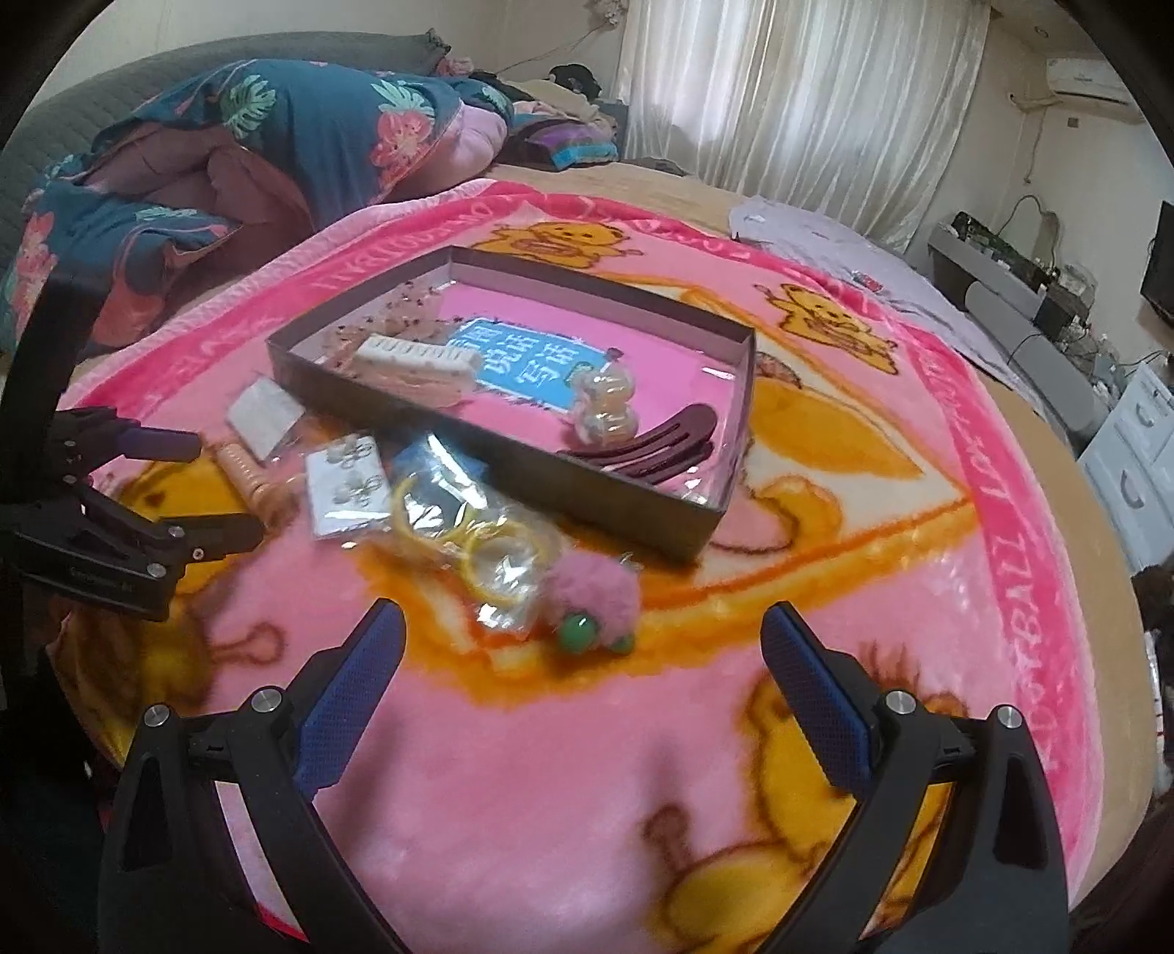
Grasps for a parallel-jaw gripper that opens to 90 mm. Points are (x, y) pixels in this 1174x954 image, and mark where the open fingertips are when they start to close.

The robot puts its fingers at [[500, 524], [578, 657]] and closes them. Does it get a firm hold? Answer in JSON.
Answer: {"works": false, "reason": "blocked"}

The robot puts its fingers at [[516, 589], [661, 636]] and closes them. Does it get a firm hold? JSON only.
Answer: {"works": true}

